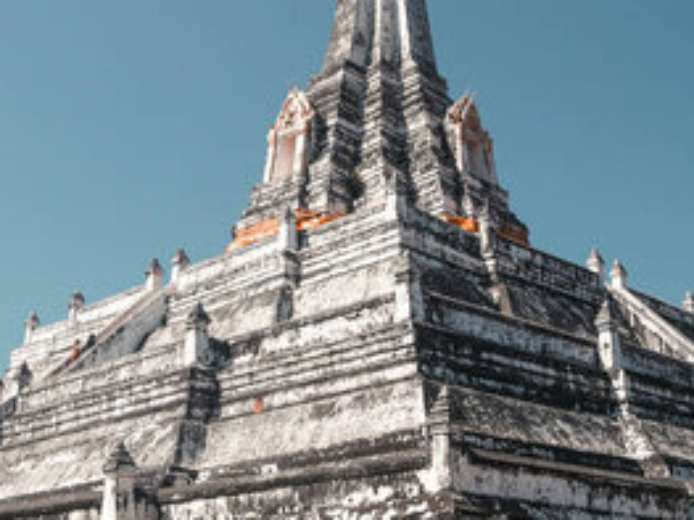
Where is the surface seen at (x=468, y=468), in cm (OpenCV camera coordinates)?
(180, 305, 1481)

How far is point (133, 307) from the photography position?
101 ft

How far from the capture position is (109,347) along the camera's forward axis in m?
29.1

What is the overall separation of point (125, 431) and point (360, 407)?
6.27 meters

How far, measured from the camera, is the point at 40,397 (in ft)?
88.1

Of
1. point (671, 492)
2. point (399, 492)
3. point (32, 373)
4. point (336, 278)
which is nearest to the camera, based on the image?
point (399, 492)

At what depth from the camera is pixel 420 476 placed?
14.8 m

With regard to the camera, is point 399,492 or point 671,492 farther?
point 671,492

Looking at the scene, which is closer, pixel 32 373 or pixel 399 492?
pixel 399 492

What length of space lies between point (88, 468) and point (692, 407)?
1367 centimetres

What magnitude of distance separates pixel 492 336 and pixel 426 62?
20110 millimetres

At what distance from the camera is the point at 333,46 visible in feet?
130

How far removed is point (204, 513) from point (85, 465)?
21.0 feet

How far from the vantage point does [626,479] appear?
56.2 feet

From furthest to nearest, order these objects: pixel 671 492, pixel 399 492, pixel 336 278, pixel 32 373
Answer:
pixel 32 373, pixel 336 278, pixel 671 492, pixel 399 492

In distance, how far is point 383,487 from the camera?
49.8 feet

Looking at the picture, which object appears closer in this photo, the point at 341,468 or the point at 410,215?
the point at 341,468

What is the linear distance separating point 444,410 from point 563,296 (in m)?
15.0

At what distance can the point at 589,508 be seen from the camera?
54.2 feet

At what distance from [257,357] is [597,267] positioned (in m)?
13.4

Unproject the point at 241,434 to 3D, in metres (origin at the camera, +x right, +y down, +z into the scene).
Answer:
(-2.10, 3.48, 20.49)

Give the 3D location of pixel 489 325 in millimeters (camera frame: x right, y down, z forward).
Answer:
(3032, 1385, 21126)

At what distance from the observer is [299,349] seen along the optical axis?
69.3ft
